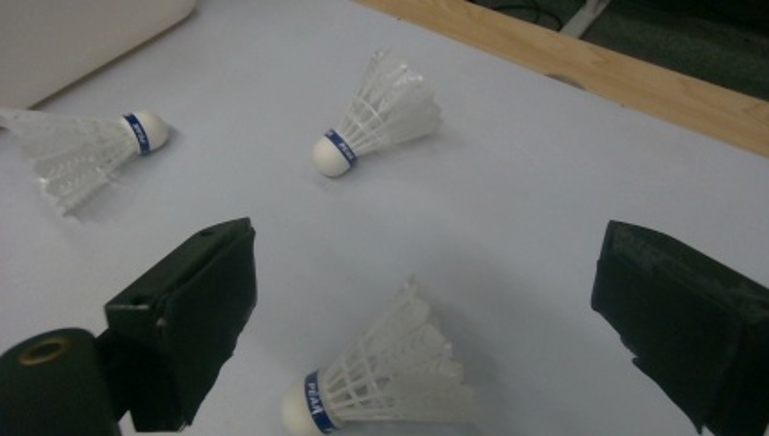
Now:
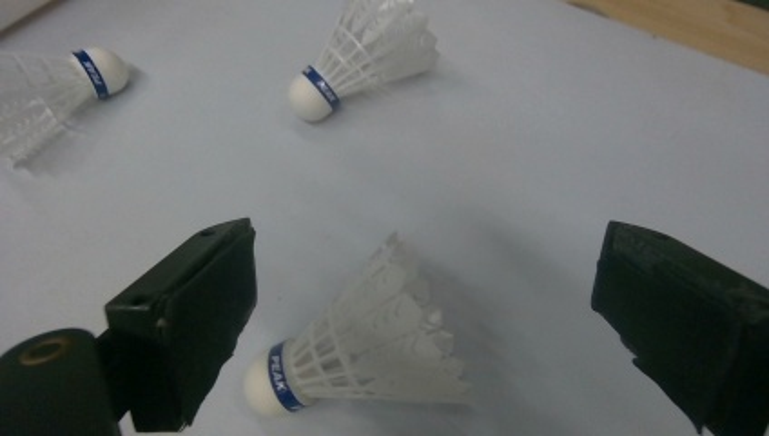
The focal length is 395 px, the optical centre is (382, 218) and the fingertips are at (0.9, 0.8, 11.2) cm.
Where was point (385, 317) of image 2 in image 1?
[412, 343]
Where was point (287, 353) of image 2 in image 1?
[321, 380]
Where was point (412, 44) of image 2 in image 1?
[420, 113]
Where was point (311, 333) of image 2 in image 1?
[343, 361]
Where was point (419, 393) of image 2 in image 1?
[440, 411]
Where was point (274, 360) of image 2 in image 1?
[311, 387]
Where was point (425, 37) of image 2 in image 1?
[431, 107]
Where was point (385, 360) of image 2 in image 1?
[410, 382]
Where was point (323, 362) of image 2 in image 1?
[355, 386]
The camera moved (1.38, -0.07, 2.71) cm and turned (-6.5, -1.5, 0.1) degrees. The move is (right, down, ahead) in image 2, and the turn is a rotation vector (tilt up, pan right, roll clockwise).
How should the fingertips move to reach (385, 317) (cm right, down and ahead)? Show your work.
In image 1: (412, 343)
Lens distortion: small
Without the rotation = (412, 343) rotated by (6.5, 1.5, -0.1) degrees = (422, 295)
Shift in x = 422 - 385 = 37 px
Pixels from centre = 422 - 382 = 40 px
Depth = (focal length × move right - pixels from centre × move ahead) / shift = (395 × 1.38 - 40 × 2.71) / 37 = (545.1 - 108.4) / 37 = 436.7 / 37 = 11.8 cm
Right of the camera = (x - centre x) × depth / focal length = (385 - 382) × 11.8 / 395 = 0.1 cm
Down from the camera = (y - centre y) × depth / focal length = (317 - 218) × 11.8 / 395 = 3.0 cm
From the fingertips = (right, down, depth) - fingertips = (0.1, 3.0, 11.8) - (0.9, 0.8, 11.2) = (-0.8, 2.2, 0.6) cm
Between the fingers? no
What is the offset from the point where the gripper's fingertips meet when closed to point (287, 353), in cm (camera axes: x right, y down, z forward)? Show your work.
In image 1: (321, 380)
Lens distortion: small
Without the rotation = (321, 380) rotated by (6.5, 1.5, -0.1) degrees = (334, 329)
Shift in x = 334 - 287 = 47 px
Pixels from centre = 334 - 382 = -48 px
Depth = (focal length × move right - pixels from centre × move ahead) / shift = (395 × 1.38 - (-48) × 2.71) / 47 = (545.1 - (-130.08)) / 47 = 675.18 / 47 = 14.4 cm
Right of the camera = (x - centre x) × depth / focal length = (287 - 382) × 14.4 / 395 = -3.5 cm
Down from the camera = (y - centre y) × depth / focal length = (353 - 218) × 14.4 / 395 = 4.9 cm
From the fingertips = (right, down, depth) - fingertips = (-3.5, 4.9, 14.4) - (0.9, 0.8, 11.2) = (-4.4, 4.1, 3.2) cm
Between the fingers? no
